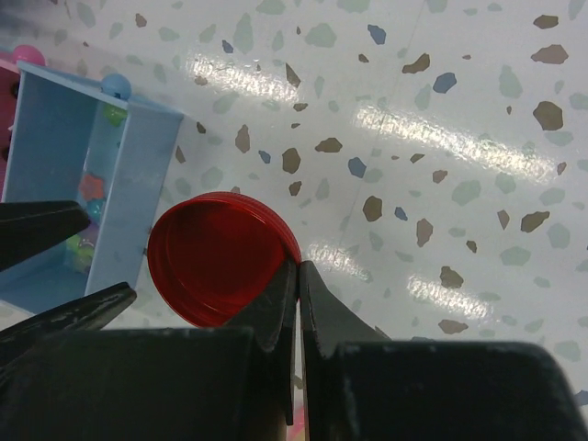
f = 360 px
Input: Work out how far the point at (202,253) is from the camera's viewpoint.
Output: 6.3 in
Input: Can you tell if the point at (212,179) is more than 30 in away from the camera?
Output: No
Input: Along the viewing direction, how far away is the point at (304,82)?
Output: 10.3 in
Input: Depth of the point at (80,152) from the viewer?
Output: 11.4 in
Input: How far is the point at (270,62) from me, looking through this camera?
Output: 10.4 in
